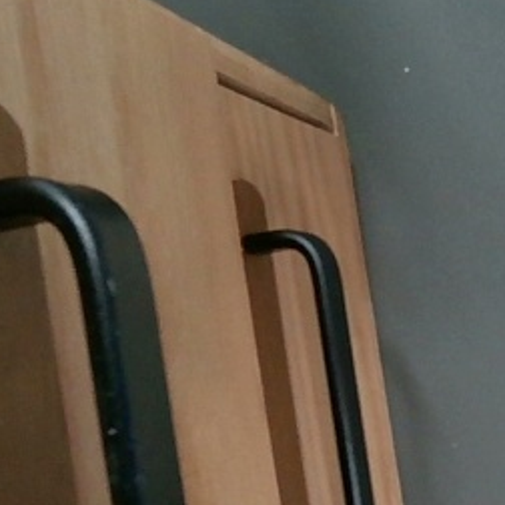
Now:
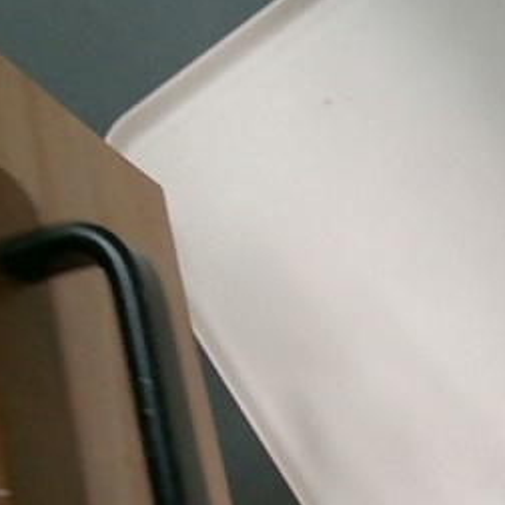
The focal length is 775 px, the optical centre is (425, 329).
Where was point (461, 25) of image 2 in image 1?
out of view
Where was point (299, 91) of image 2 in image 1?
out of view
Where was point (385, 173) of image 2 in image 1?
out of view
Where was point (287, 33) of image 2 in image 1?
out of view
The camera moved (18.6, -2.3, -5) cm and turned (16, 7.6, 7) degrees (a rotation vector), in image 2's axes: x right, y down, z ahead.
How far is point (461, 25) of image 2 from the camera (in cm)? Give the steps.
In image 1: out of view, so can't triangulate
Depth by eye ≈ 45.1 cm
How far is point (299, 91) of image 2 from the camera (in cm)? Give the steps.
In image 1: out of view, so can't triangulate
Depth by eye ≈ 46.0 cm
